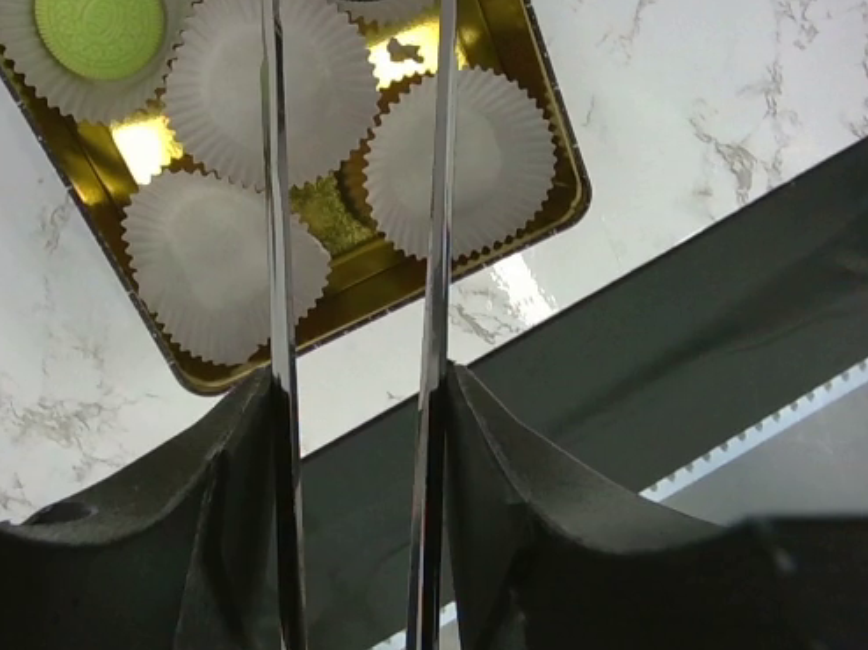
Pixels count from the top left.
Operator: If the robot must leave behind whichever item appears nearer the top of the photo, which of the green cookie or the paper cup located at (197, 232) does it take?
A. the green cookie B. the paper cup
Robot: B. the paper cup
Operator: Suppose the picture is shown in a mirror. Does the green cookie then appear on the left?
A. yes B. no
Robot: B. no
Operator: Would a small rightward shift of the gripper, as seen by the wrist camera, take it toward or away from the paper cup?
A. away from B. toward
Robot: A. away from
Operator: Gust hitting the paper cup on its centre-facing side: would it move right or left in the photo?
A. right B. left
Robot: B. left
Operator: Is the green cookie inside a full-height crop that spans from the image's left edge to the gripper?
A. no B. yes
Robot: B. yes
